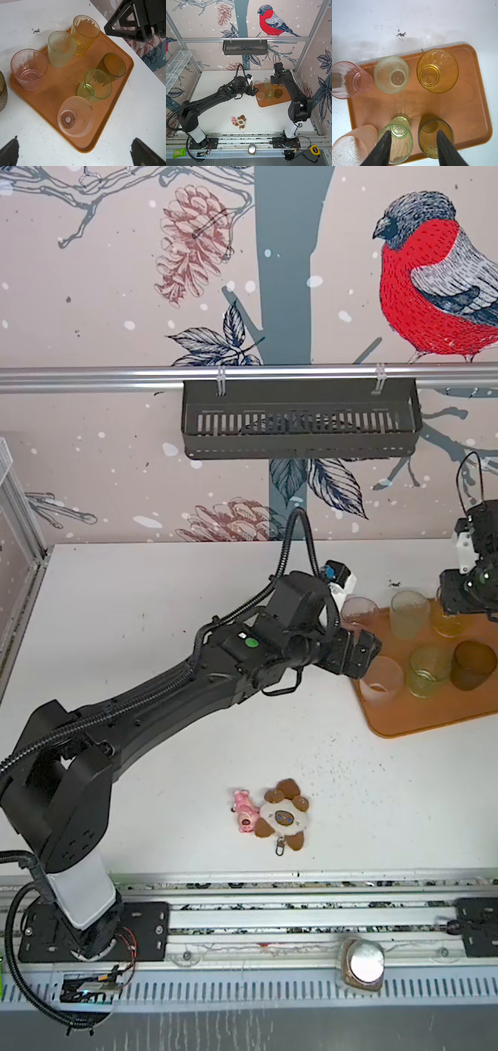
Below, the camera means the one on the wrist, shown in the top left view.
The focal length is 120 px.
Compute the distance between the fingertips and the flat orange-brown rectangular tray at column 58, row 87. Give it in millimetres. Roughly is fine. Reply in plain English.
Distance from the fingertips to the flat orange-brown rectangular tray at column 58, row 87: 237 mm.
